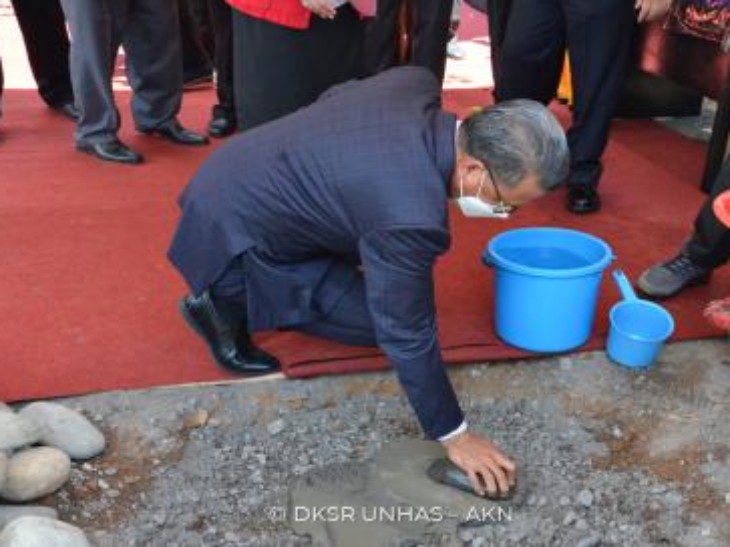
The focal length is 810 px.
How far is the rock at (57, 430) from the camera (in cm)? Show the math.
Edges: (20, 409), (103, 450)
Actual size ≈ 20.7 cm
Apparent size = √((103 - 20)² + (450 - 409)²) = 93 px
Depth = focal length · actual size / apparent size = 810 · 20.7 / 93 = 180.3 cm
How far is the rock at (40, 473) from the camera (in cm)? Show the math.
Edges: (6, 471), (71, 471)
Actual size ≈ 13.0 cm
Apparent size = 71 - 6 = 65 px
Depth = focal length · actual size / apparent size = 810 · 13.0 / 65 = 162.0 cm
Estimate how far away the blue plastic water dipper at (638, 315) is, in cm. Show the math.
Edges: (621, 270), (622, 366)
Actual size ≈ 25.8 cm
Apparent size = √((622 - 621)² + (366 - 270)²) = 96 px
Depth = focal length · actual size / apparent size = 810 · 25.8 / 96 = 217.7 cm
